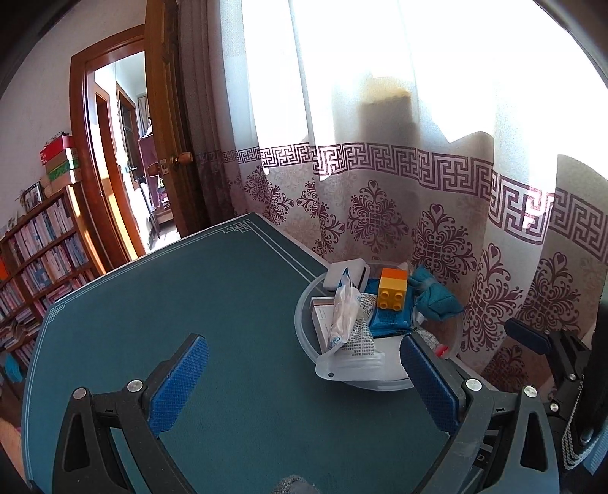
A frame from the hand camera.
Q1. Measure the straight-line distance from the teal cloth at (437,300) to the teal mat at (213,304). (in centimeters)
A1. The distance is about 34.5 centimeters.

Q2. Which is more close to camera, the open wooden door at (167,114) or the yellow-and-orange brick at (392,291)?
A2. Looks like the yellow-and-orange brick.

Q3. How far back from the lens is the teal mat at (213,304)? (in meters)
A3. I'd estimate 0.378 meters.

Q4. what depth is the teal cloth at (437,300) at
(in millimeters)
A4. Roughly 255 millimeters from the viewpoint.

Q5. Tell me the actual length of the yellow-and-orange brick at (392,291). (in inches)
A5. It measures roughly 1.9 inches.

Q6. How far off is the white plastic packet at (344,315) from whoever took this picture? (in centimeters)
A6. 24.5 centimeters from the camera.

